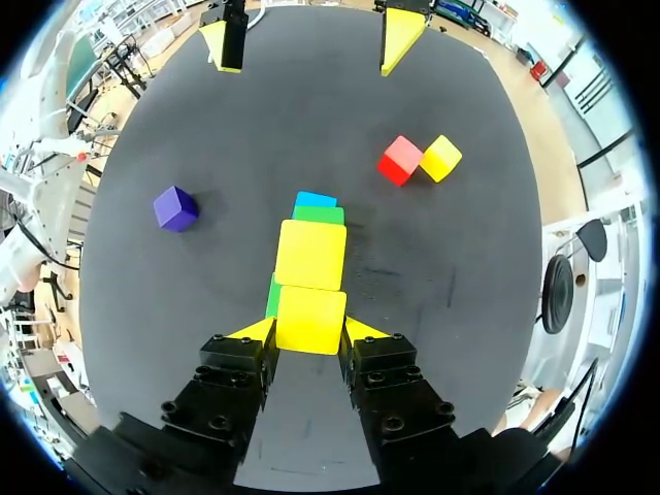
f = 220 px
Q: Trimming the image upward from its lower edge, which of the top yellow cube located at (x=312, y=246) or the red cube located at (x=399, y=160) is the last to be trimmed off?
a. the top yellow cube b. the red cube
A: b. the red cube
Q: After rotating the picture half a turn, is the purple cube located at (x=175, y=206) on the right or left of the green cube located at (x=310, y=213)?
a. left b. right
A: b. right
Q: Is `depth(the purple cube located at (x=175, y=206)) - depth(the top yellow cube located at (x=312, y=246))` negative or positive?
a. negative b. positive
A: b. positive
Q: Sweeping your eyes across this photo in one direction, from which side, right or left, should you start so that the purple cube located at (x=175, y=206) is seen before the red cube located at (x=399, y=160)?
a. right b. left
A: b. left
